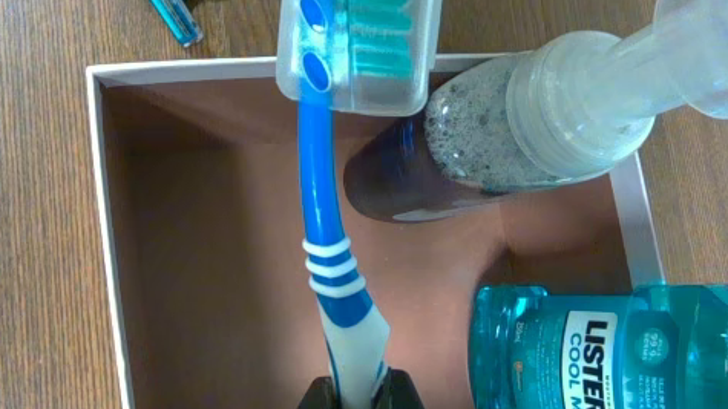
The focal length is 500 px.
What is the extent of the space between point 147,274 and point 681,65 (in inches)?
8.00

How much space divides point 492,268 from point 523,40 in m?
0.144

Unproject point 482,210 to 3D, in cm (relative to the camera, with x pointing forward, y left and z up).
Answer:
(27.9, -6.5, -0.4)

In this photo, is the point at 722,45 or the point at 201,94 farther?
the point at 201,94

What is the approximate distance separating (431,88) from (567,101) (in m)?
0.051

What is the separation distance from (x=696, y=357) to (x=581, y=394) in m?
0.049

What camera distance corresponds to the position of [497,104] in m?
0.158

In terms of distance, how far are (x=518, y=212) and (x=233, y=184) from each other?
14.8cm

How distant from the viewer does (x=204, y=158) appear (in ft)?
0.756

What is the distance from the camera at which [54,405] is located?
0.195 m

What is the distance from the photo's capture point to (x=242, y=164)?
23.7 cm

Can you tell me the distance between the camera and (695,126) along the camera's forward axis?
0.354 m

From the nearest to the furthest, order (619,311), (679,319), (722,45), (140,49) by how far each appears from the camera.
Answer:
(722,45) → (679,319) → (619,311) → (140,49)

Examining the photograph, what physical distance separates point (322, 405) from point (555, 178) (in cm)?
11.2

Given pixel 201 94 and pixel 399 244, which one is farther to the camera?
pixel 399 244

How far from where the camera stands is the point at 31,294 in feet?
0.652

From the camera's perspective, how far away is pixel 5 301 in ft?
0.640

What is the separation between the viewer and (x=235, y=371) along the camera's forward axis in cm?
21.9

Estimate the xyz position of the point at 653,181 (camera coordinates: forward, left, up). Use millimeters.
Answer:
(331, -188, 15)

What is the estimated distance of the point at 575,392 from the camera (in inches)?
7.39

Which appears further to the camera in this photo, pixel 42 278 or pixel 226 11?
pixel 226 11

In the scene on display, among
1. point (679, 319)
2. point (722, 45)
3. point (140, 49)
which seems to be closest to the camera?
point (722, 45)

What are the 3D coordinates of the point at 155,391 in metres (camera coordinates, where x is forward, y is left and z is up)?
(0.204, 0.089, -0.080)
